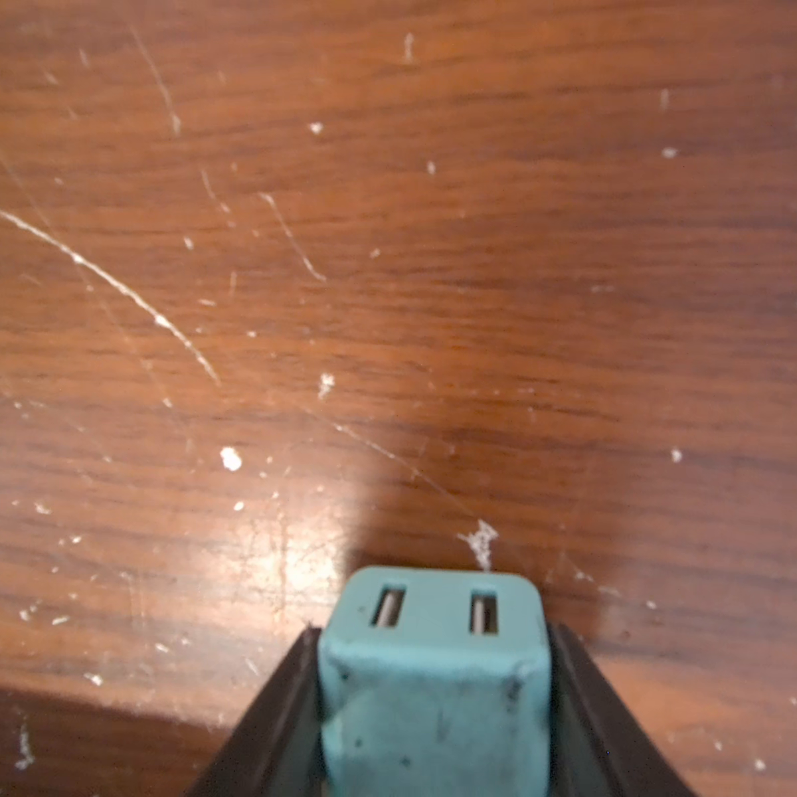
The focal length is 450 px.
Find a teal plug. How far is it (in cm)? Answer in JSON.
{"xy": [432, 640], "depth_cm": 7.3}
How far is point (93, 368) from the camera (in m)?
0.10
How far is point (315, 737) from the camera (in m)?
0.07
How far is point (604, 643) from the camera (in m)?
0.10
